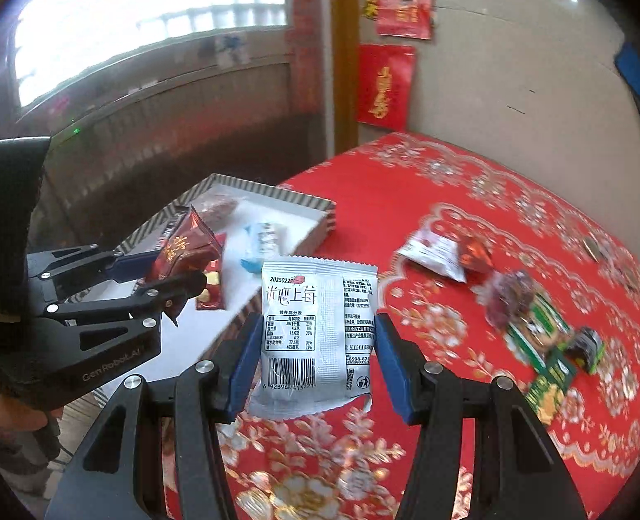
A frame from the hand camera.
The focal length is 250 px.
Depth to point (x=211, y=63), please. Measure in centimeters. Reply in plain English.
Looking through the camera, point (x=211, y=63) is about 35.5 cm away.
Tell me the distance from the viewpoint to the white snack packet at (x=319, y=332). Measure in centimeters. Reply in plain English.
In this image, the depth of the white snack packet at (x=319, y=332) is roughly 10.7 cm.
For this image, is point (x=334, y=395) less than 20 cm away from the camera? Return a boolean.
True
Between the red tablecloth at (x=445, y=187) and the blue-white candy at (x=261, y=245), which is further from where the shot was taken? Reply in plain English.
Comparing how far the blue-white candy at (x=261, y=245) and the red tablecloth at (x=445, y=187) are from the camera, the farther is the red tablecloth.
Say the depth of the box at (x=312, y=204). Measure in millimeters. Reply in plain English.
The camera sees the box at (x=312, y=204) at a depth of 305 mm.
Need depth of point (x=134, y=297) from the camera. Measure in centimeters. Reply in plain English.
Looking through the camera, point (x=134, y=297) is about 10.7 cm away.
